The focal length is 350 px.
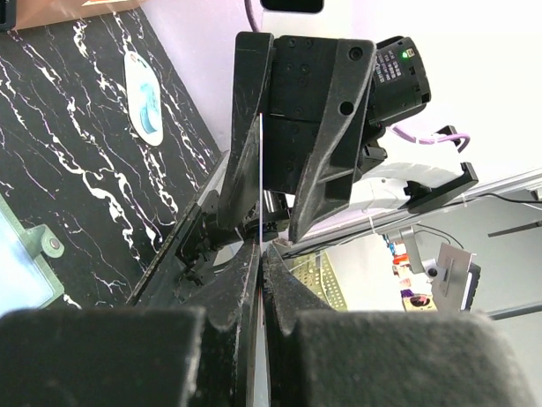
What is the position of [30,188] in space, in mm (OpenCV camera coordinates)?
(-218, -14, 306)

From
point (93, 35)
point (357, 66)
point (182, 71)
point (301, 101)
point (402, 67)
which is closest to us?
point (357, 66)

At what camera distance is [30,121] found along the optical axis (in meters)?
0.329

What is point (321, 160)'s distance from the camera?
179 millimetres

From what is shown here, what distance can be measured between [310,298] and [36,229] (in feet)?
0.959

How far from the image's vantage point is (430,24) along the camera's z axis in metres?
0.631

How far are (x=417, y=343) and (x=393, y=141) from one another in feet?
1.353

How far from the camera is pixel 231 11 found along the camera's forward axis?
666 mm

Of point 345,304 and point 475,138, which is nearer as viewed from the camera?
point 475,138

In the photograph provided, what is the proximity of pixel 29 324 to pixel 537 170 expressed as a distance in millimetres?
904

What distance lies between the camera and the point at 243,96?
0.202 m

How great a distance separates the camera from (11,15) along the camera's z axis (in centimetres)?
30.3

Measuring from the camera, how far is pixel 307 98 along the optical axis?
21.8 centimetres

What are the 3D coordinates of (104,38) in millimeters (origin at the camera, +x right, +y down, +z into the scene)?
(-240, -238, 489)

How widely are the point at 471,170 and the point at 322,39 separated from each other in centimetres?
36.8

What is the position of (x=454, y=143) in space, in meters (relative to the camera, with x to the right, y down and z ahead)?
(0.259, -0.085, 0.490)

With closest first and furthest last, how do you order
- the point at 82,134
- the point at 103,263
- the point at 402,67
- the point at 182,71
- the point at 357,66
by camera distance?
1. the point at 357,66
2. the point at 402,67
3. the point at 103,263
4. the point at 82,134
5. the point at 182,71

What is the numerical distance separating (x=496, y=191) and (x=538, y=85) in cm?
21.6

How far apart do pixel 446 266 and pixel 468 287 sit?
12.3 cm

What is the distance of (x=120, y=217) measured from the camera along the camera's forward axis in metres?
0.401

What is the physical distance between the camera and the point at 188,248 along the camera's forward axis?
504mm

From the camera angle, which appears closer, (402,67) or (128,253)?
(402,67)

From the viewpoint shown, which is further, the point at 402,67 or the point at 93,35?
the point at 93,35
